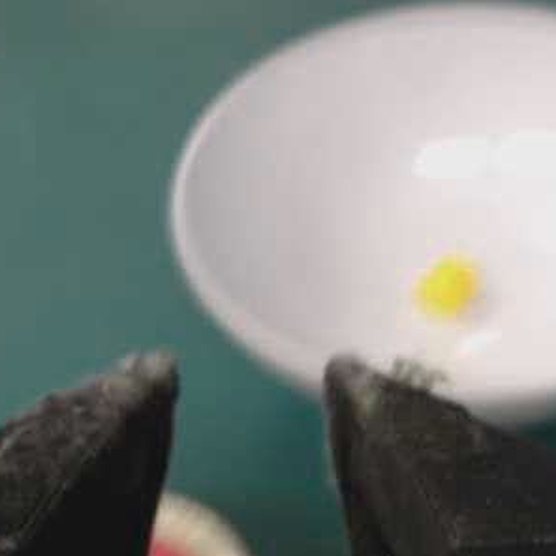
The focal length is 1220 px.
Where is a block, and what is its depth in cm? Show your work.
Pixel: (446, 284)
Edge pixels: (416, 287), (478, 287)
Size in the image = 478 - 416 = 62 px
Physical size ~ 1.8 cm
Distance from the camera = focal length * physical size / size in the image = 1220 * 1.8 / 62 = 35.4 cm
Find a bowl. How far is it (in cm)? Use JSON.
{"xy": [295, 198], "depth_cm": 37.3}
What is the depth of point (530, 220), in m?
0.377
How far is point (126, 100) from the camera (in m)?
0.470
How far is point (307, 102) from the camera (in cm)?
37.3
